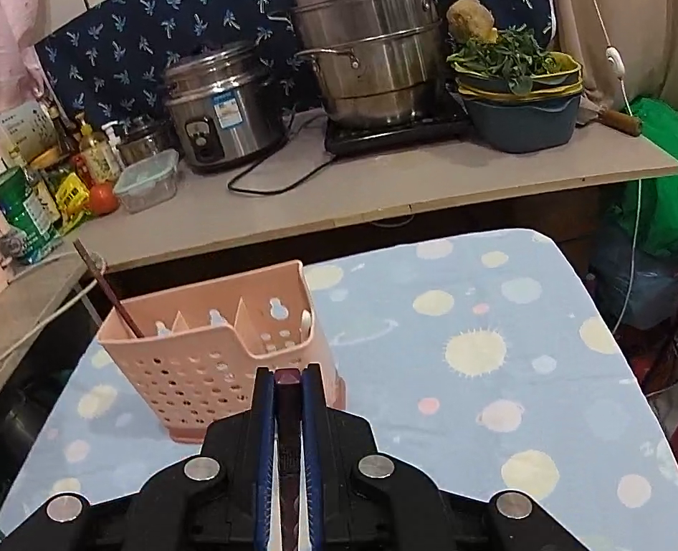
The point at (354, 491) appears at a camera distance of 7.3cm.
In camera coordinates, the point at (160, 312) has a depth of 38.7cm.
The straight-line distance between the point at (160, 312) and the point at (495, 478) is 32.5cm.
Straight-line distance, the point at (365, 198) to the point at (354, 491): 62.7cm.
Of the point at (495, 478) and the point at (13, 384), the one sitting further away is the point at (13, 384).
